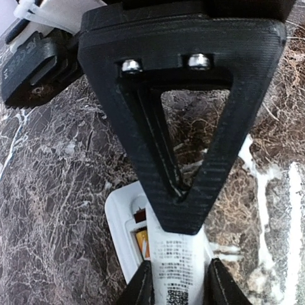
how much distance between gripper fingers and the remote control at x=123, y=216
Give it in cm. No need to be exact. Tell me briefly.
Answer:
Something like 4 cm.
